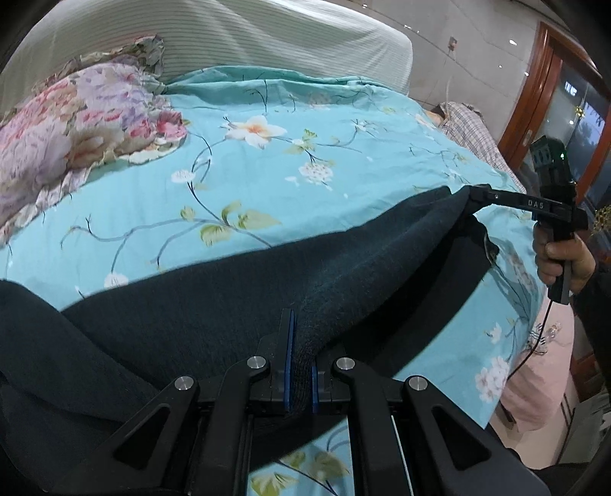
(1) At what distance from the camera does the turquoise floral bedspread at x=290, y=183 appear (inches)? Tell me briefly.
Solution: Around 11.6 in.
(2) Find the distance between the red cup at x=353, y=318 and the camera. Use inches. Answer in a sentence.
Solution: This image doesn't seem to have a red cup in it.
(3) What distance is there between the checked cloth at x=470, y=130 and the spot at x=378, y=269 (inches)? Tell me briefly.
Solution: Close to 62.5 in.
